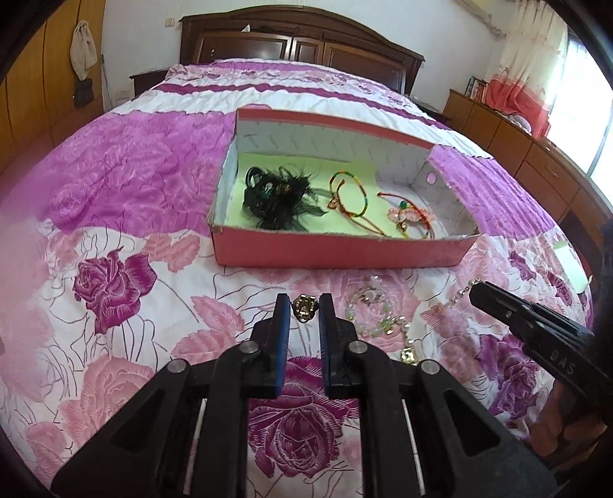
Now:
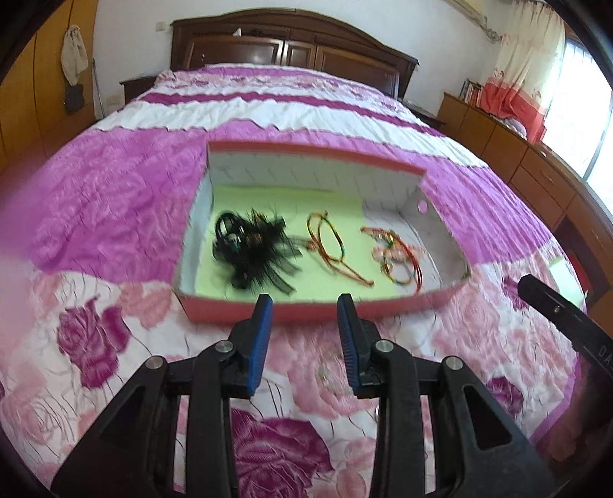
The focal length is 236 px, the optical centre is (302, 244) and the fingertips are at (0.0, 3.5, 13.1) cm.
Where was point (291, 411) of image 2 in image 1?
[319, 350]
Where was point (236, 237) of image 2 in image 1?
[267, 185]
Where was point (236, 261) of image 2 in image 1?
[266, 207]
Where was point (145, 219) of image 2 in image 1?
[171, 181]
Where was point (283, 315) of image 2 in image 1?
[310, 255]
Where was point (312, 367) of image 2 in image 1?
[339, 307]
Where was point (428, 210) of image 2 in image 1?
[436, 181]
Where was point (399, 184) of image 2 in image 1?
[410, 157]
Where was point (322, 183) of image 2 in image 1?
[339, 153]
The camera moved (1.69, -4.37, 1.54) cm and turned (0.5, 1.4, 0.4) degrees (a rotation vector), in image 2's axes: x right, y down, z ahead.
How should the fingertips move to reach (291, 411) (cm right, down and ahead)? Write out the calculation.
Same point in image 1: (319, 350)
Lens distortion: too large to triangulate
Depth ≈ 13.8 cm
Right of the camera ≈ -0.8 cm
Down from the camera ≈ 12.0 cm
Offset = (right, down, depth) − fingertips = (-0.8, 12.0, 13.8) − (0.0, 3.5, 13.1) = (-0.8, 8.5, 0.7) cm
Between the fingers? no
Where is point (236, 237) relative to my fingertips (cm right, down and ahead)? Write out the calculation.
Same point in image 1: (267, 185)
Lens distortion: small
Without the rotation = (267, 185) rotated by (-0.5, -1.4, -0.4) degrees = (261, 187)
Shift in y = 187 − 237 = -50 px
Pixels from centre = 187 − 244 = -57 px
Depth = (focal length × move down − pixels from centre × move ahead) / shift = (236 × (-4.37) − (-57) × 1.54) / (-50) = (-1031.32 − (-87.78)) / (-50) = -943.54 / (-50) = 18.9 cm
Right of the camera = (x − centre x) × depth / focal length = (236 − 302) × 18.9 / 236 = -5.3 cm
Down from the camera = (y − centre y) × depth / focal length = (237 − 244) × 18.9 / 236 = -0.6 cm
Offset = (right, down, depth) − fingertips = (-5.3, -0.6, 18.9) − (0.0, 3.5, 13.1) = (-5.3, -4.1, 5.8) cm
Between the fingers? no
